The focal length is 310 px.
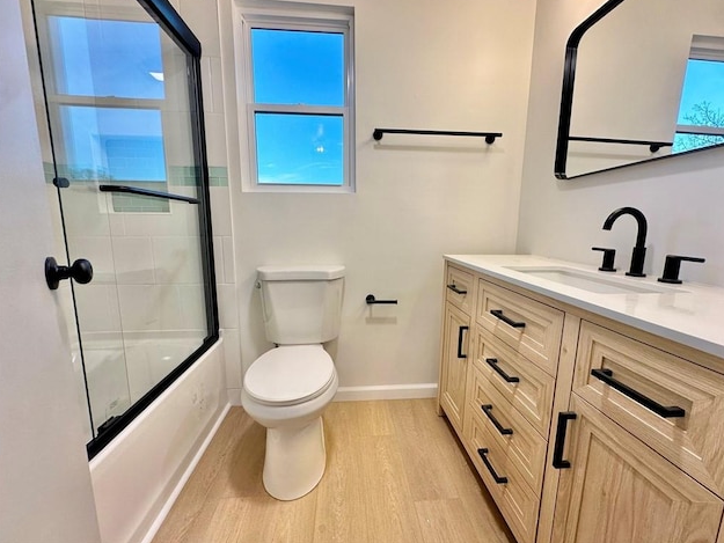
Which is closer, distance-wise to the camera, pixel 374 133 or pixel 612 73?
pixel 612 73

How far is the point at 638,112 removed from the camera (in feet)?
3.42

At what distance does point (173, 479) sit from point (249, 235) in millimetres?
1103

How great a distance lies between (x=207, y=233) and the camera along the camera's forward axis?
1.60 meters

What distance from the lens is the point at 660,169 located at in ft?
3.23

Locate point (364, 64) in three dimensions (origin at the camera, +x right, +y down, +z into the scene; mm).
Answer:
(12, -1046, 1534)

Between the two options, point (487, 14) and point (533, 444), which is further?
point (487, 14)

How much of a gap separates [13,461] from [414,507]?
116 centimetres

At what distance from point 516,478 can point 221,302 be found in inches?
60.0

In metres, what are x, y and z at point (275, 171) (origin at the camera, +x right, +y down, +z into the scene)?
(-0.48, -0.55, 1.68)

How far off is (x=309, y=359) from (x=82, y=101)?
57.1 inches

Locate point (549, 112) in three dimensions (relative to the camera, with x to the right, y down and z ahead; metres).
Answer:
(0.93, -0.78, 1.49)

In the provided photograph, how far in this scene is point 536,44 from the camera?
157cm

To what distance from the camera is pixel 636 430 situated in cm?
59

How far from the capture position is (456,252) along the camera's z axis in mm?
1762

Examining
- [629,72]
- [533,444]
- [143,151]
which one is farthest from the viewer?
[143,151]

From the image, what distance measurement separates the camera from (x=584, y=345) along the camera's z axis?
70cm

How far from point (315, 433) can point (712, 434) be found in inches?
45.7

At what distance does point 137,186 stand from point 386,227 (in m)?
1.19

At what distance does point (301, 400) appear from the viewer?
43.3 inches

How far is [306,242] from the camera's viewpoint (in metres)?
1.67

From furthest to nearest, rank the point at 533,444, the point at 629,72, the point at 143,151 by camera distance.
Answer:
the point at 143,151 > the point at 629,72 > the point at 533,444
